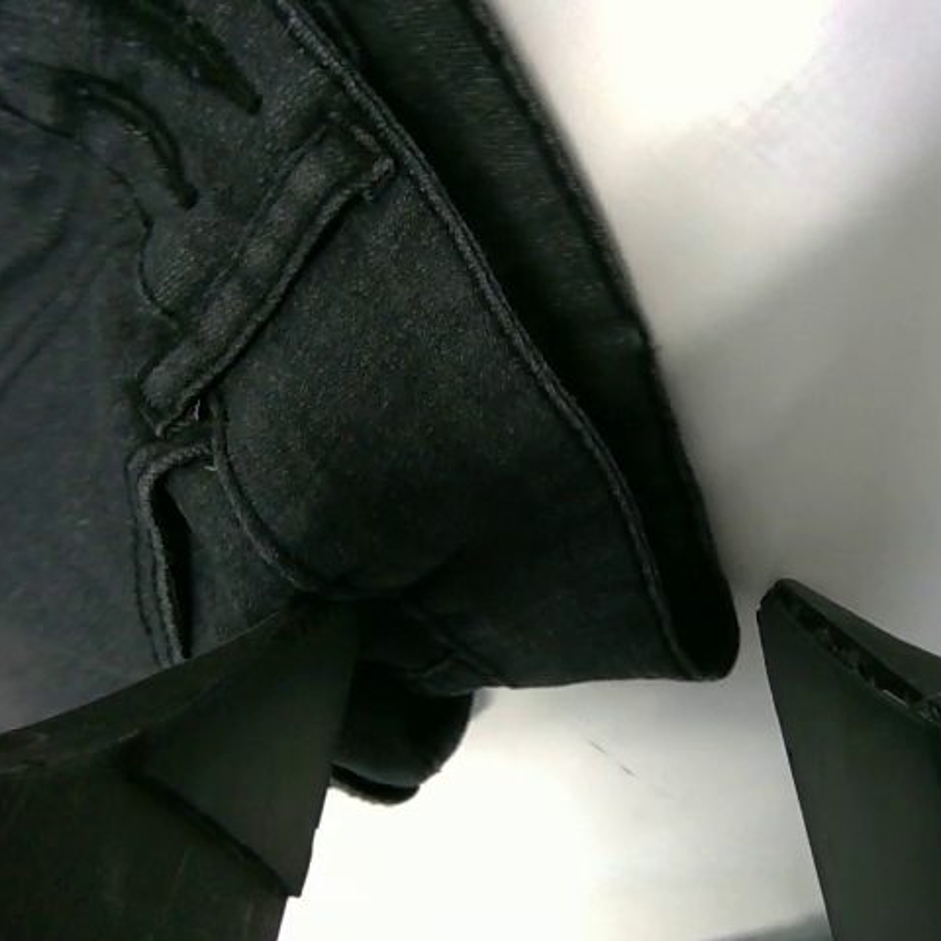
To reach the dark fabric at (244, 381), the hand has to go left.
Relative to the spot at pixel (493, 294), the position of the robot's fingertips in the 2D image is lower.
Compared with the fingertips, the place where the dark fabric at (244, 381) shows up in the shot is higher.
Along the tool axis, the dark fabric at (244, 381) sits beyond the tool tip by 1.2 centimeters.
